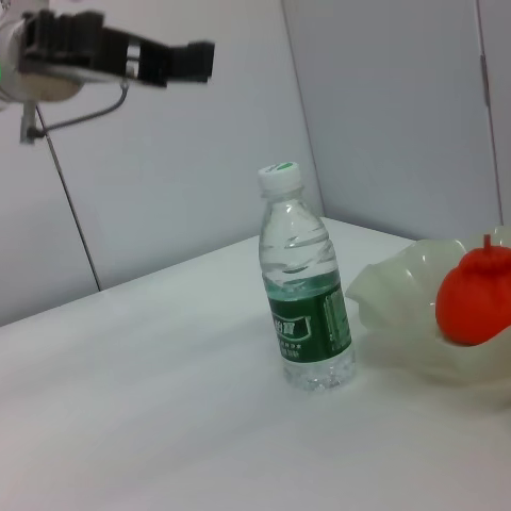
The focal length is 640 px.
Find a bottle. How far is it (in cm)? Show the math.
Position in the image: (299, 265)
Edge pixels: (279, 165), (323, 389)
Size in the image = sqrt((323 - 279)**2 + (389 - 165)**2) = 228 px
Real size ~ 18.1 cm
Distance from the camera = focal length * real size / size in the image = 640 * 18.1 / 228 = 50.8 cm
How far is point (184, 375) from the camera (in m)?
0.594
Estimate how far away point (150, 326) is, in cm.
72.5
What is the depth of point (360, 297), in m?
0.531
